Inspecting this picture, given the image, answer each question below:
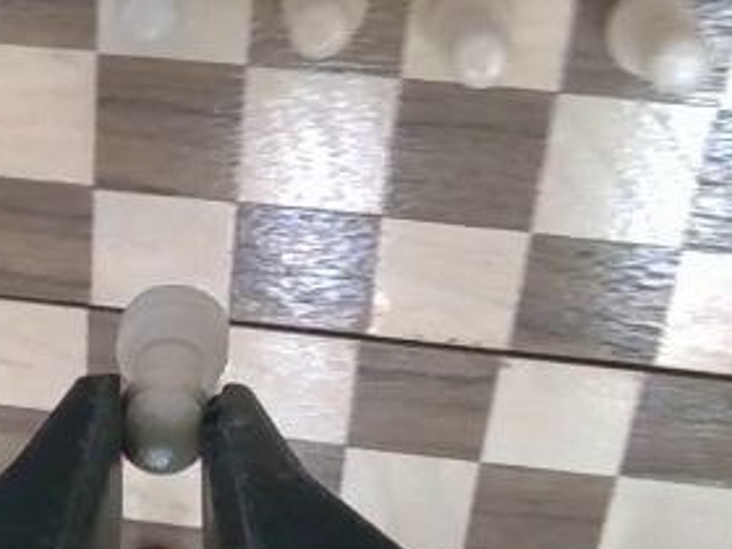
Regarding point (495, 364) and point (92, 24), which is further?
point (495, 364)

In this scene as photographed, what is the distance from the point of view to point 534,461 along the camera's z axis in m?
0.27

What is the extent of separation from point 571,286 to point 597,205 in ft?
0.06

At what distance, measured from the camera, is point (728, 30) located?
225 mm

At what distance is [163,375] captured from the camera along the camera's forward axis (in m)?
0.14

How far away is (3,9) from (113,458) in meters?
0.14

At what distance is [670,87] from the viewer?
8.00 inches

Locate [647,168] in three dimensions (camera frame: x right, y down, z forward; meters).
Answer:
(0.055, -0.021, 0.237)

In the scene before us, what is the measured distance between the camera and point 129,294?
9.77 inches

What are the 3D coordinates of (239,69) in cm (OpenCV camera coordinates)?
(-2.6, -4.1, 22.6)

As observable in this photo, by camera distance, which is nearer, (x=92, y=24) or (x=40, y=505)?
(x=40, y=505)

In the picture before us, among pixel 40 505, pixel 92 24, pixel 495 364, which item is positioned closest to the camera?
pixel 40 505

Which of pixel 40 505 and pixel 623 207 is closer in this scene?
pixel 40 505

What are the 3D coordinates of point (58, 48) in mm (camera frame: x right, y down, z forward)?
(-63, -46, 224)

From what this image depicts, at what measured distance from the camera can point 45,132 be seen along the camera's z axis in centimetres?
23.1

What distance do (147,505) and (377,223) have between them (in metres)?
0.09

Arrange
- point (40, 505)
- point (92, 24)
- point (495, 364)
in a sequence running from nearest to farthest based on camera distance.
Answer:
point (40, 505)
point (92, 24)
point (495, 364)

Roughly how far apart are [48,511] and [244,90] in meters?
0.15

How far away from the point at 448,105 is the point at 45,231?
90 mm

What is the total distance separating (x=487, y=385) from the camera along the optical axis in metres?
0.26

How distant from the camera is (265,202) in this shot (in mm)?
239

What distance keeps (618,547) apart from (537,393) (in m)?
0.05

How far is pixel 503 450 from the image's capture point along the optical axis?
266 millimetres
